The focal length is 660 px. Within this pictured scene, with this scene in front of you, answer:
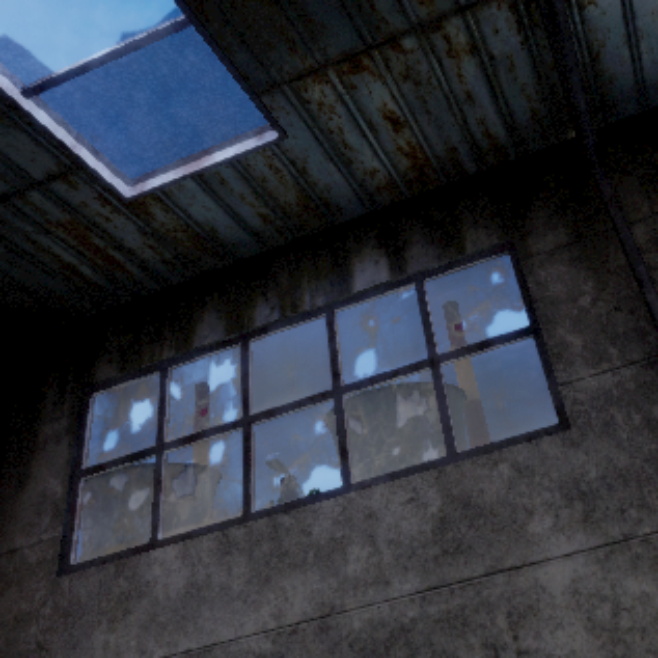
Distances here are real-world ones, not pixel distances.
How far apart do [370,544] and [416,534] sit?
1.47ft

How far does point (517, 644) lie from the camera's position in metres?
5.63

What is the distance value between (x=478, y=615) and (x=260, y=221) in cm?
468

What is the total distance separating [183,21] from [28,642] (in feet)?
20.9

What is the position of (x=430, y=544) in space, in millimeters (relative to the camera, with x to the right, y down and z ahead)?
(950, 1845, 6232)

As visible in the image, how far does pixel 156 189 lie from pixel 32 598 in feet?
14.6

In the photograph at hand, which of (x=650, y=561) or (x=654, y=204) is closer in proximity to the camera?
(x=650, y=561)

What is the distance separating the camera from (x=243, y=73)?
6.18 metres

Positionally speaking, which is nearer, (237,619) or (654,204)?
(654,204)

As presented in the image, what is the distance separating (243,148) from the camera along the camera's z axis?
6.98 m

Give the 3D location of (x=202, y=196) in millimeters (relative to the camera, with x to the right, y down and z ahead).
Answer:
(-1375, -1538, 7587)

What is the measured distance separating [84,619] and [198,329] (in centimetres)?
306

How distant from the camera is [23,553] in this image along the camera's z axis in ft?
27.5

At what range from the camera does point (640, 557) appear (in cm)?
537

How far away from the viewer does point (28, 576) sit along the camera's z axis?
825cm

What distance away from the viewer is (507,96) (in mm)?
6450

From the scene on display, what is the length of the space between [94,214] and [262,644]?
468cm

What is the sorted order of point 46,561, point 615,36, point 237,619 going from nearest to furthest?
point 615,36 → point 237,619 → point 46,561

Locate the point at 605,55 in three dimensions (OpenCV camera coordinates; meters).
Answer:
(2.78, -2.76, 6.01)

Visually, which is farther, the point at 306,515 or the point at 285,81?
the point at 306,515

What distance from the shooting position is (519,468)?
239 inches

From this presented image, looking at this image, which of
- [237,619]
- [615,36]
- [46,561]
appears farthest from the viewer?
[46,561]

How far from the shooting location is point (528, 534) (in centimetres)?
585
